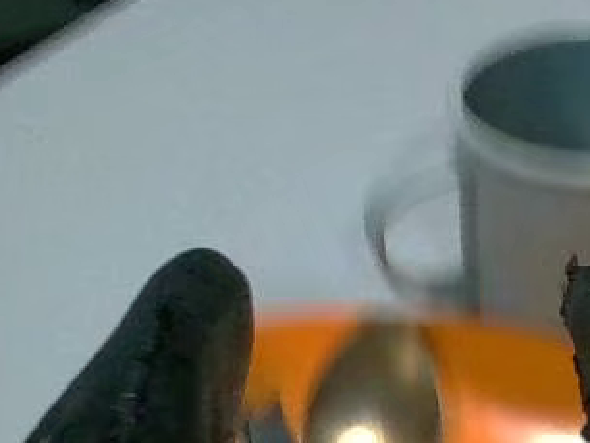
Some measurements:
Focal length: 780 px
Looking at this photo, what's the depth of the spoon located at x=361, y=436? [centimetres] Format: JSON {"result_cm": 21.4}
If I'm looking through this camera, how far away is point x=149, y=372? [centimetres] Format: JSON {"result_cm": 7.1}
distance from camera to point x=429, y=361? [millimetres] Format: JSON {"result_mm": 228}
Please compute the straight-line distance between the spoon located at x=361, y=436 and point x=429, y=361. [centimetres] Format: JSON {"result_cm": 3.1}
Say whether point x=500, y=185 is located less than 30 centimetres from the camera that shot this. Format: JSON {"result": true}
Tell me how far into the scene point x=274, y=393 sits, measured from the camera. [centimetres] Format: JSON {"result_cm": 23.1}
